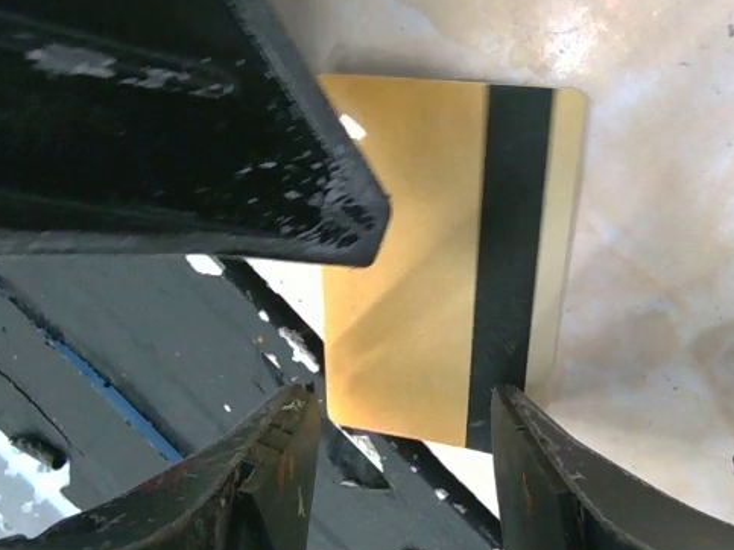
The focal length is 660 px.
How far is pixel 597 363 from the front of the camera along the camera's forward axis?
13.6 cm

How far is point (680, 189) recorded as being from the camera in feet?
0.383

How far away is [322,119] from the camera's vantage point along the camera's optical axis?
97mm

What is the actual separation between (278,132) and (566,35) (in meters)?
0.056

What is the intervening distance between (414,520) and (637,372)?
7.4 cm

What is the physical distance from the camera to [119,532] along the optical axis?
7.0 cm

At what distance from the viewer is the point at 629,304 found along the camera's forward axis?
0.421ft

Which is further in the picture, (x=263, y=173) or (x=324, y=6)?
(x=324, y=6)

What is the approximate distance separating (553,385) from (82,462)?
15.1 centimetres

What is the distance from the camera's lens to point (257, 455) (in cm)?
10.0

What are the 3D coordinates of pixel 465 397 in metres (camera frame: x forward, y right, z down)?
(0.148, 0.023, 0.028)

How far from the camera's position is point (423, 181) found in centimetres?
13.4

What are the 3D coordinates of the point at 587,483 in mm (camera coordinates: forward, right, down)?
(85, 30, 28)

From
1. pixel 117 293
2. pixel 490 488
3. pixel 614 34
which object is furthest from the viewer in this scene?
pixel 117 293

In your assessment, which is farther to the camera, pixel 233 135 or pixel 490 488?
pixel 490 488

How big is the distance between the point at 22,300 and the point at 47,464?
53 millimetres

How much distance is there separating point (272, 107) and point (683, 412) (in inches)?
4.03

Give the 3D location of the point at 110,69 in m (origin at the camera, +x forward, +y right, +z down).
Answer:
(0.084, -0.031, -0.025)

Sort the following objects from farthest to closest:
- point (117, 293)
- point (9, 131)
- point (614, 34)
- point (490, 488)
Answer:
point (117, 293) > point (490, 488) > point (614, 34) > point (9, 131)

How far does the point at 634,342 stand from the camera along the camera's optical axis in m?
0.131

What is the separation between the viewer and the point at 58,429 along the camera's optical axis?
20.8cm

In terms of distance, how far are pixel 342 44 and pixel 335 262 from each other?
0.049 m
